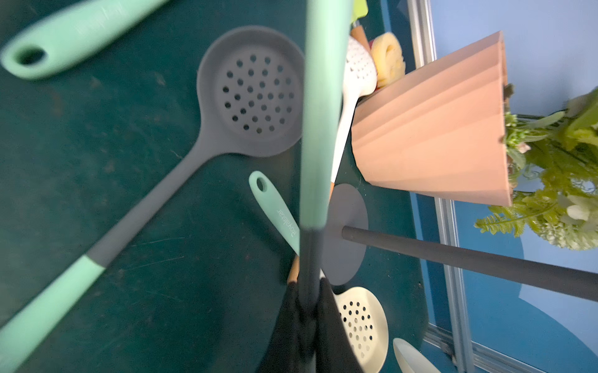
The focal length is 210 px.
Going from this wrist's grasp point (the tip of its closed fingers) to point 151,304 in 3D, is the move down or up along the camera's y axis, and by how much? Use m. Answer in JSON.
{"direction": "down", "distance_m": 0.041}

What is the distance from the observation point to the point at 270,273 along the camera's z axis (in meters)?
0.23

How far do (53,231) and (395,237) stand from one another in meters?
0.31

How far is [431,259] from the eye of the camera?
240mm

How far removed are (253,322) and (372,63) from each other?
1.140ft

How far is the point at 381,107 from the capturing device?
31.7 centimetres

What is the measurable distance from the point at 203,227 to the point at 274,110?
12.2cm

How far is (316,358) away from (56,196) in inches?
6.73

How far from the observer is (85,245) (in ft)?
0.45

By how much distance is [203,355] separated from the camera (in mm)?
181

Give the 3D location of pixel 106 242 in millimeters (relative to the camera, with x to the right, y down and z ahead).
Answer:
(-127, 42, 138)

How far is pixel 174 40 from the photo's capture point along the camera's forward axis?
0.571 ft

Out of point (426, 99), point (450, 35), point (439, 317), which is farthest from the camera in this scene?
point (439, 317)

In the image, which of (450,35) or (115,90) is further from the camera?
(450,35)

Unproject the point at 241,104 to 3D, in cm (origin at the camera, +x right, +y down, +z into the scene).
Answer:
(-5.4, -6.1, 19.6)

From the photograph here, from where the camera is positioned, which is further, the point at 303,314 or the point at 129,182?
the point at 129,182

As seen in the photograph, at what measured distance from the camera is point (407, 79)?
12.00 inches

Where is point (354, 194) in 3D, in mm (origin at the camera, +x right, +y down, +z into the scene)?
(92, 31, 347)

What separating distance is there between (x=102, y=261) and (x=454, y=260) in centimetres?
30.6

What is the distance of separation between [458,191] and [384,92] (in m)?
0.17

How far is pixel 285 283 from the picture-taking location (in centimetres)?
24.6

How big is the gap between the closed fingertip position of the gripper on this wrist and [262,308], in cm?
15.8

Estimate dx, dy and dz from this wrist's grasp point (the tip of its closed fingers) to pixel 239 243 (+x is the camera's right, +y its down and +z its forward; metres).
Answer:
(-0.060, 0.013, 0.113)

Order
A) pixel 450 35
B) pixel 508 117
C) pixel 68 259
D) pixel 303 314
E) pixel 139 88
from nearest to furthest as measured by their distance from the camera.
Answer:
pixel 303 314 < pixel 68 259 < pixel 139 88 < pixel 508 117 < pixel 450 35

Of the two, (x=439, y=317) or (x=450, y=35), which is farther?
(x=439, y=317)

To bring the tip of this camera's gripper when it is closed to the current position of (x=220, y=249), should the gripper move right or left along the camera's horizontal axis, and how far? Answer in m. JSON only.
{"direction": "left", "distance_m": 0.074}

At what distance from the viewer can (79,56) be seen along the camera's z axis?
132 millimetres
